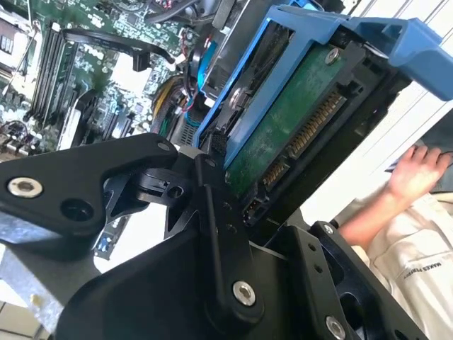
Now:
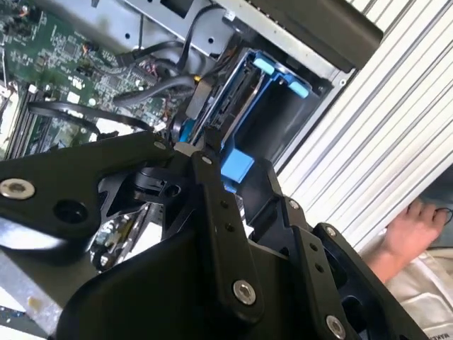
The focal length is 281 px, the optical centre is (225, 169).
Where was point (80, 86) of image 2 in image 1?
[99, 25]
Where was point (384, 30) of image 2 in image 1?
out of view
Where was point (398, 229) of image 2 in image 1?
[402, 172]
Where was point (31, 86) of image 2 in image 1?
[54, 23]
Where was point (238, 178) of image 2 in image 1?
hidden
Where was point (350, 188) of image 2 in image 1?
hidden
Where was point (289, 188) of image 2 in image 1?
hidden
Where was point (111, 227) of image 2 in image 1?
hidden
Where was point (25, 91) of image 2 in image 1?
[48, 29]
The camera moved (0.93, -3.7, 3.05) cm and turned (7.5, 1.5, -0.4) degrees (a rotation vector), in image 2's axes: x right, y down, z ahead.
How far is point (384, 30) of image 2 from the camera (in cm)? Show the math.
Same point in image 1: out of view, so can't triangulate
Depth by eye ~ 34.1 cm
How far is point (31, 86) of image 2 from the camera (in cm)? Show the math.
Same point in image 1: (54, 23)
Lens distortion: small
With the camera's turn undone = (54, 23) rotated by (-7.5, -1.5, 0.4) degrees = (55, 64)
Disparity in x = 55 - 31 = 24 px
Pixels from centre = 55 - 225 = -170 px
Depth = (focal length * move right - pixels from centre * move ahead) / disparity = (281 * 0.93 - (-170) * 3.05) / 24 = (261.33 - (-518.5)) / 24 = 779.83 / 24 = 32.5 cm
